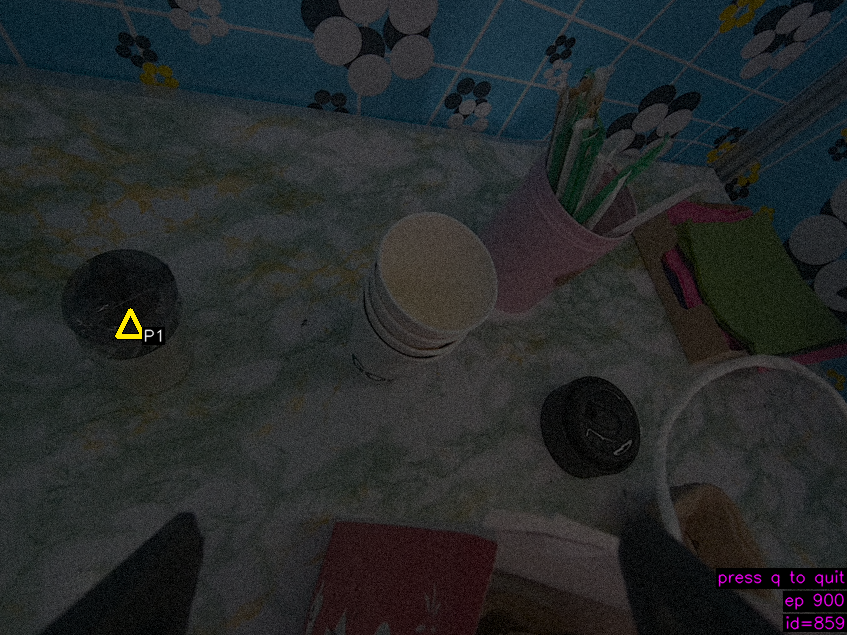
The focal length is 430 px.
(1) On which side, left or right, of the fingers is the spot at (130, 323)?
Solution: left
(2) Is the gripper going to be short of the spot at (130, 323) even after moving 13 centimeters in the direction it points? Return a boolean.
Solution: true
